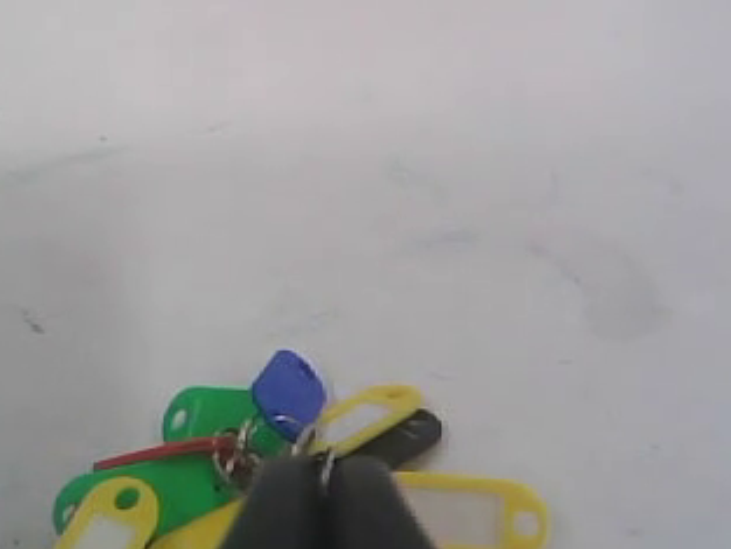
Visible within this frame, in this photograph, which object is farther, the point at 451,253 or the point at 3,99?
the point at 3,99

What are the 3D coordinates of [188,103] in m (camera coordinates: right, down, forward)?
(-0.084, -0.081, 0.539)

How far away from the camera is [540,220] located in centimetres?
43.8

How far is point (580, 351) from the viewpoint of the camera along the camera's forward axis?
0.379m

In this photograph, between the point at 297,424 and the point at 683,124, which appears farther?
the point at 683,124

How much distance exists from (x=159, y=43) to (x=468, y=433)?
1.059 ft

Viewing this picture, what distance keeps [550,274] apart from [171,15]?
304mm

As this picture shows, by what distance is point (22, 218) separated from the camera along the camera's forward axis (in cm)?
47.0

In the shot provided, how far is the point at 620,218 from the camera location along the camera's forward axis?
1.425 ft

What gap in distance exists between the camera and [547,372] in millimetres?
372

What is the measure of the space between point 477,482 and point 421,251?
4.71 inches

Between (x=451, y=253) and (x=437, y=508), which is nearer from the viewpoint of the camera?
(x=437, y=508)

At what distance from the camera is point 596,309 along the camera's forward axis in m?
0.395

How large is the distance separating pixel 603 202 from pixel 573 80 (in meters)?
0.098

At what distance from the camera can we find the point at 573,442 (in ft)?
1.141

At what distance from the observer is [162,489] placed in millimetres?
314

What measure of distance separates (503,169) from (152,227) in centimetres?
14.4

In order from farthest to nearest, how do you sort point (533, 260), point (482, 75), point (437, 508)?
point (482, 75)
point (533, 260)
point (437, 508)

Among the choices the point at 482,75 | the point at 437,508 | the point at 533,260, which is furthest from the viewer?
the point at 482,75

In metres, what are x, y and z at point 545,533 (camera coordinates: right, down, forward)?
(0.048, 0.070, 0.318)

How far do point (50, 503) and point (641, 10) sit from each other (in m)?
0.377

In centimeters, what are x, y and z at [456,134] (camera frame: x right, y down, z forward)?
(3.9, -6.0, 49.4)

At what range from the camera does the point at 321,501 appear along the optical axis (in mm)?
107
